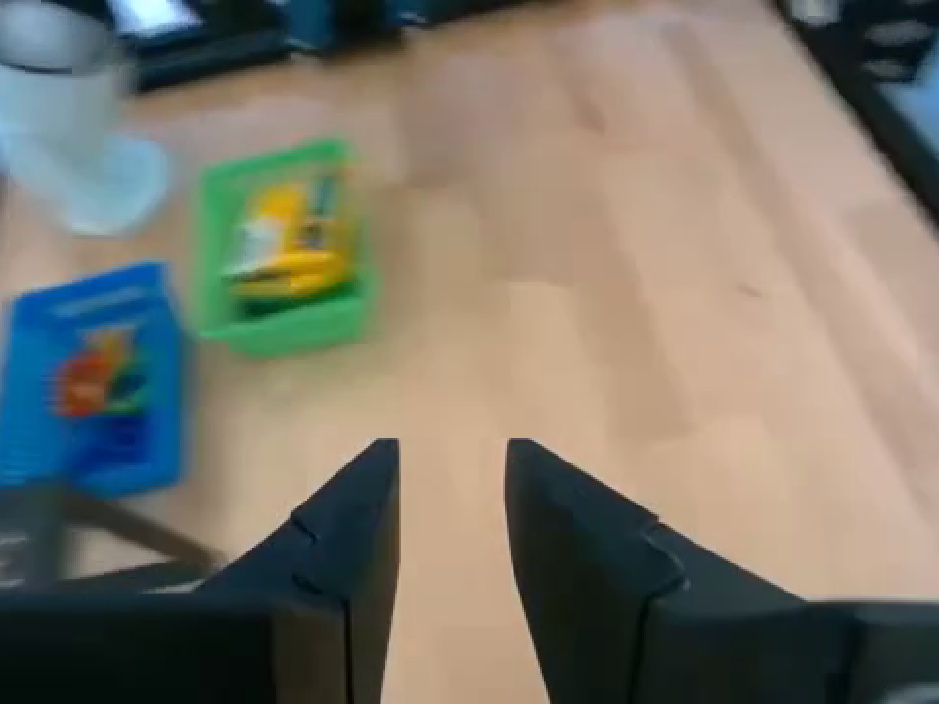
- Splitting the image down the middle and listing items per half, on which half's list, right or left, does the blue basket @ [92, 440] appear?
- left
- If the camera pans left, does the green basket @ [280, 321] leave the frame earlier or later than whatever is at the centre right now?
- later
